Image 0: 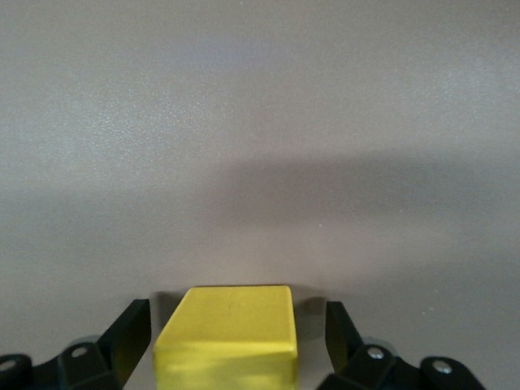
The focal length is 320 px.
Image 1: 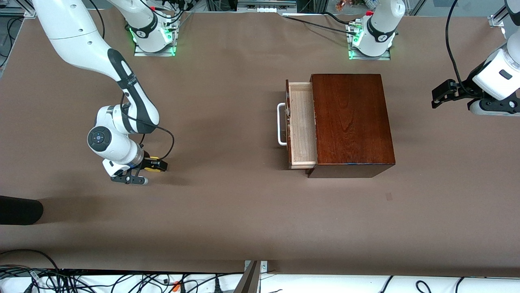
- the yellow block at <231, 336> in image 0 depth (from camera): 0.109 metres
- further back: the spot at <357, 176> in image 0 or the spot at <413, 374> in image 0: the spot at <357, 176> in image 0
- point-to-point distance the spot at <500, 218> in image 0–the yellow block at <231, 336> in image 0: 0.129 metres
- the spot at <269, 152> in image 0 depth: 0.142 metres
